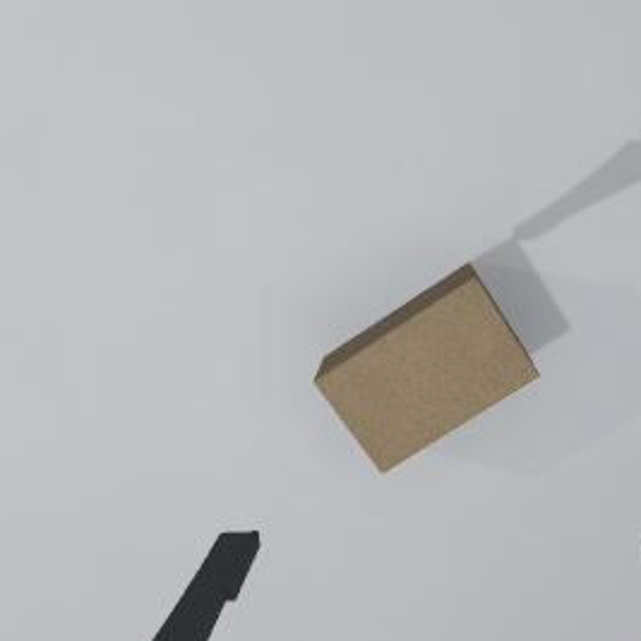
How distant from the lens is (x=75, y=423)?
0.370 metres

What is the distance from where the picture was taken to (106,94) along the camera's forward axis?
0.336 m

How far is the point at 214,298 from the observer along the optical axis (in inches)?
13.75

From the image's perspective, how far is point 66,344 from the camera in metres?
0.362

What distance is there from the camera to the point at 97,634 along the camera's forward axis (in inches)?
15.53

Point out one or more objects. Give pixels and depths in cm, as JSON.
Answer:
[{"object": "box", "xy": [426, 368], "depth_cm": 30.4}]

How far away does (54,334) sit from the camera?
361 millimetres
